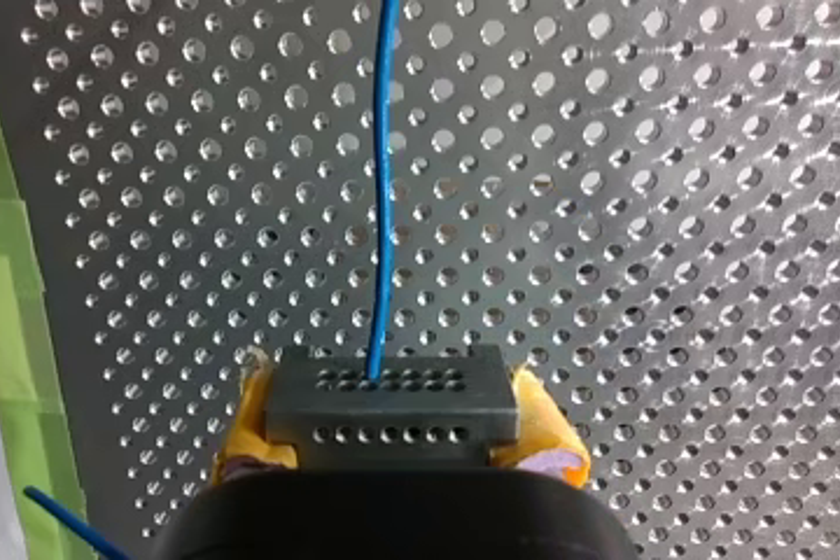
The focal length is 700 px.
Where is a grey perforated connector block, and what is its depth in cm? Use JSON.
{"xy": [425, 418], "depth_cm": 11.3}
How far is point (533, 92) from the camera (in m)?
0.278
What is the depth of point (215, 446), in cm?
36.5
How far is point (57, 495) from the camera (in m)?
0.391
